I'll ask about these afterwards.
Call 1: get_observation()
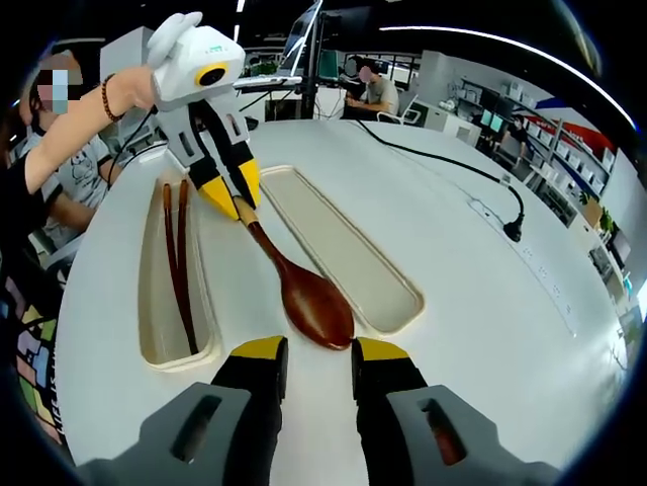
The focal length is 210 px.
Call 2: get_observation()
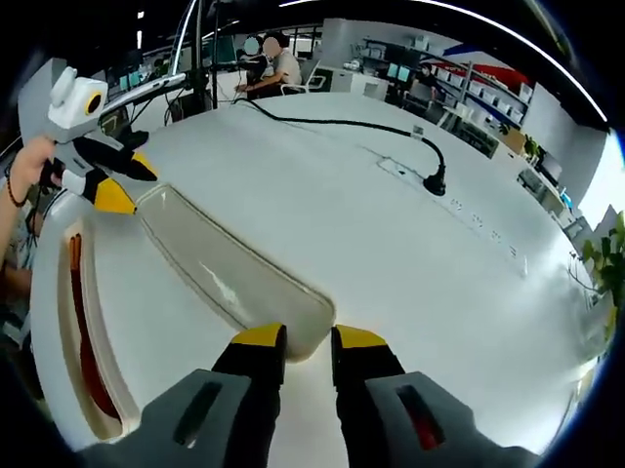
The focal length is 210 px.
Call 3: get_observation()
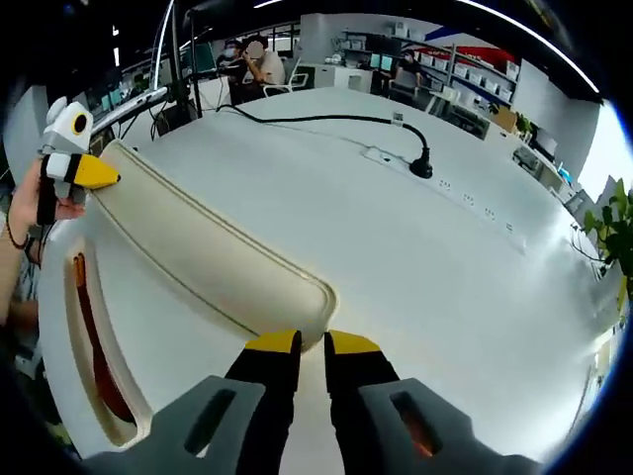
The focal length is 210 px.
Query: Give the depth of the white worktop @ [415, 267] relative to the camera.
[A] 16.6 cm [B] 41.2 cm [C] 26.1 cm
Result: A
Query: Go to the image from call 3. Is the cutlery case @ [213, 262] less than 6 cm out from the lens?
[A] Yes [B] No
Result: B
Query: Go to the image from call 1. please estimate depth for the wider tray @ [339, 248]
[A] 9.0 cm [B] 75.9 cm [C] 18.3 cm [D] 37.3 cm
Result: C
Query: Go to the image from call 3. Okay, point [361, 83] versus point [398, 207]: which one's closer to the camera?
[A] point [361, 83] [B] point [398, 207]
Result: B
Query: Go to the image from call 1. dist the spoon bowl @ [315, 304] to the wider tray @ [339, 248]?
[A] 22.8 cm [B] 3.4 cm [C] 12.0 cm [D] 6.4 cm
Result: D
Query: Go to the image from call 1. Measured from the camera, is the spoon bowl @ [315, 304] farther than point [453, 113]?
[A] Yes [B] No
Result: B
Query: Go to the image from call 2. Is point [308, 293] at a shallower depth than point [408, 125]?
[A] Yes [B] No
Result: A
